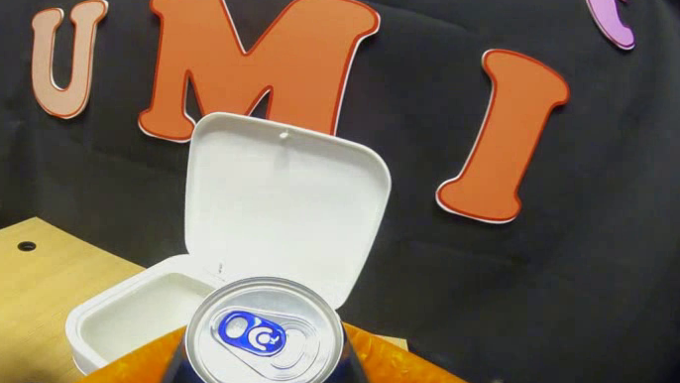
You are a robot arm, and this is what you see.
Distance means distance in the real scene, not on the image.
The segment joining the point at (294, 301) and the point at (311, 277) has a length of 17.2 centimeters.
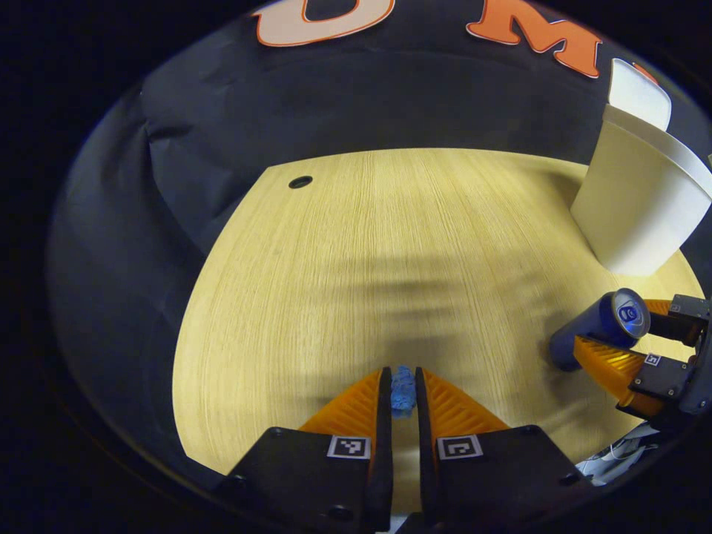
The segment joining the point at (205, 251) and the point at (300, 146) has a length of 38.5 centimeters.
